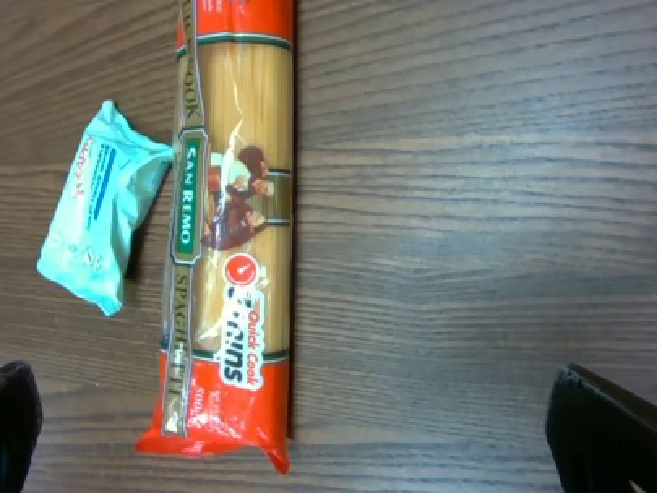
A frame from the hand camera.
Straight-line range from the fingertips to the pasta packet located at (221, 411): 21.9 centimeters.
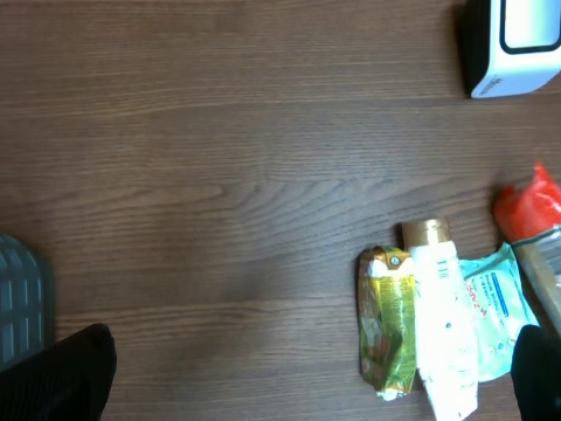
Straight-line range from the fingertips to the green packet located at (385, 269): 27.7 centimeters.
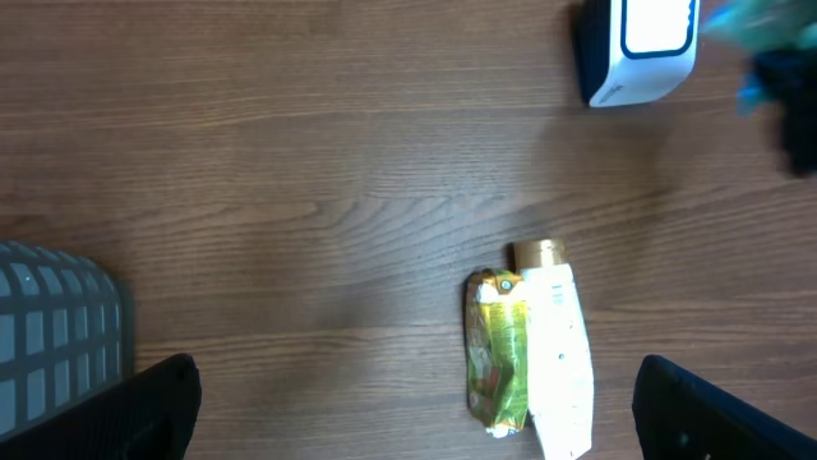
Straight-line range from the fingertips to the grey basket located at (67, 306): 30.1 centimeters.
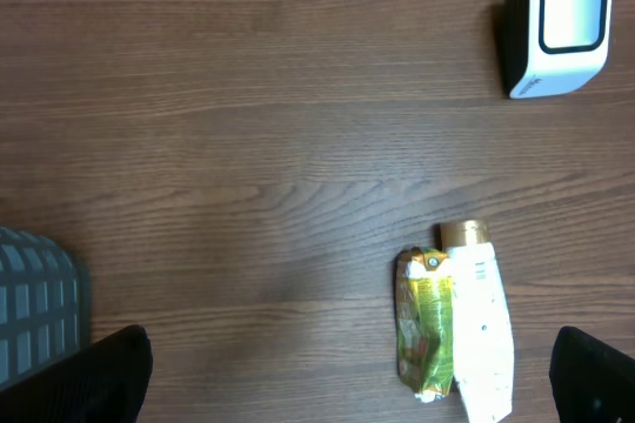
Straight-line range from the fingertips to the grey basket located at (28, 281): 30.1 centimeters.
